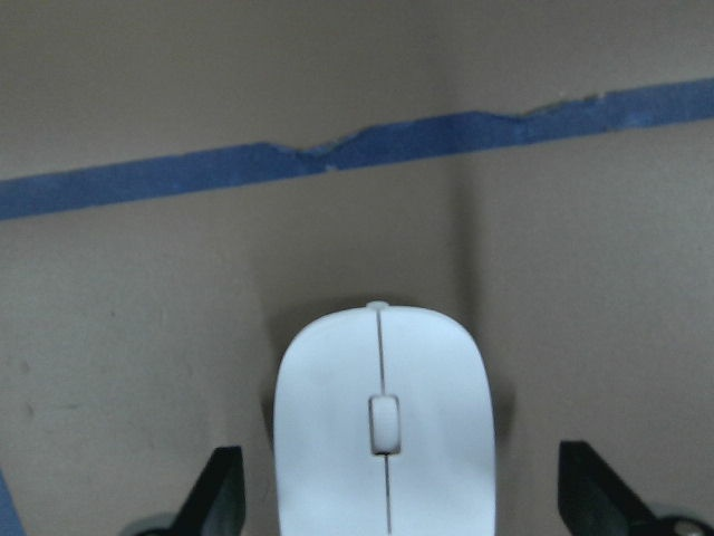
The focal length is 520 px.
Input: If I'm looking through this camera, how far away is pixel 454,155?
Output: Around 5.2 in
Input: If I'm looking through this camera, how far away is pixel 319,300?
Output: Around 5.6 in
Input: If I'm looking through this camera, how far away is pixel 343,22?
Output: Around 4.9 in
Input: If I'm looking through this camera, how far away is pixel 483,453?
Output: Around 5.3 in
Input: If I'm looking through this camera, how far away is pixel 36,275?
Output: Around 5.5 in
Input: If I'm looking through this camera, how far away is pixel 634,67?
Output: Around 5.1 in
